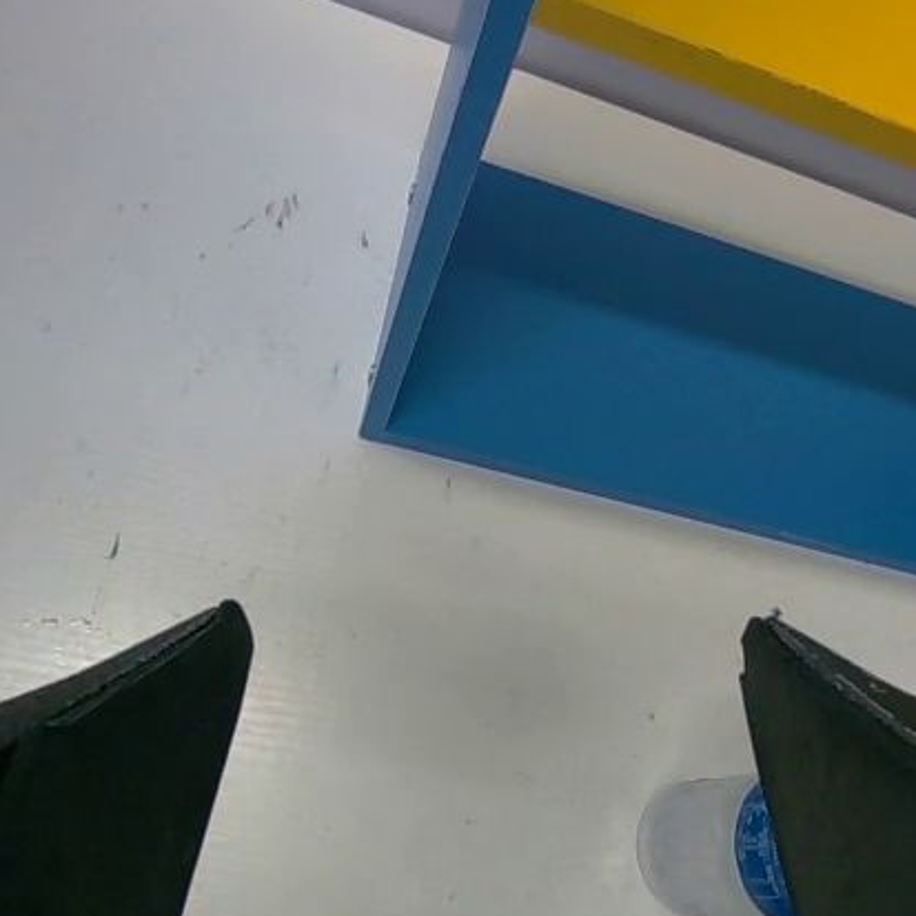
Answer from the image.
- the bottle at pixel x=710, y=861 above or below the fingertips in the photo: below
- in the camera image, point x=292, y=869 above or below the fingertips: below
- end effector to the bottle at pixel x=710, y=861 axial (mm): 43
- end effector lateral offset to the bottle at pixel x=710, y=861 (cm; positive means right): 8
